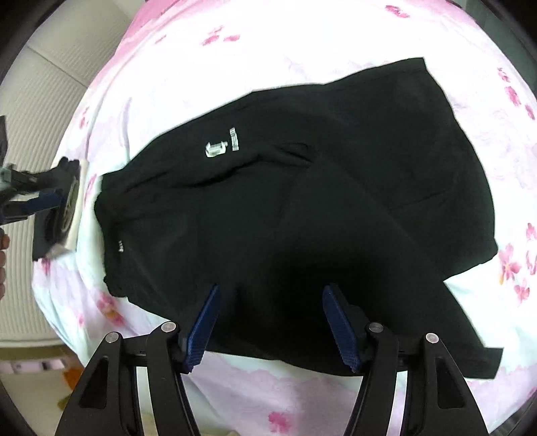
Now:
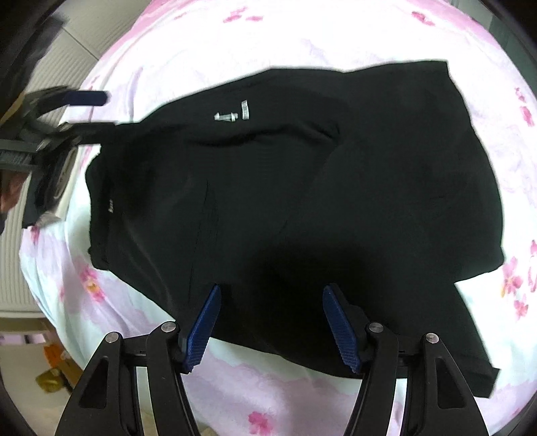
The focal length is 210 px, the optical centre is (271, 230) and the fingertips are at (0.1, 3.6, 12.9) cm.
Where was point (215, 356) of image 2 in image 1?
[230, 363]
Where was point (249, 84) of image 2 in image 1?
[237, 108]
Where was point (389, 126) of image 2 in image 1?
[371, 136]
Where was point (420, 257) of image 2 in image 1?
[411, 258]
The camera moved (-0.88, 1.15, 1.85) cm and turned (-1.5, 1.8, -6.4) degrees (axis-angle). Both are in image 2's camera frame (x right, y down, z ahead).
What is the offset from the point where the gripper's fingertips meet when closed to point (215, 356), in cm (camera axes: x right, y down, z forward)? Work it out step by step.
Match in image 1: (230, 363)
Lens distortion: too large to triangulate
Depth ≈ 18.2 cm
Right of the camera ≈ -5.7 cm
Down from the camera ≈ 13.0 cm
Offset = (right, down, depth) - fingertips = (-5.7, 13.0, 18.2) - (0.1, 3.6, 12.9) = (-5.8, 9.4, 5.3) cm
Is that point where the fingertips would close? no
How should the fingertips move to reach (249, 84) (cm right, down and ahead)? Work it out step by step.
Match in image 1: (237, 108)
Lens distortion: too large to triangulate
Depth ≈ 17.3 cm
Right of the camera ≈ -2.1 cm
Down from the camera ≈ -14.7 cm
Offset = (right, down, depth) - fingertips = (-2.1, -14.7, 17.3) - (0.1, 3.6, 12.9) = (-2.2, -18.3, 4.4) cm
Is that point where the fingertips would close? no
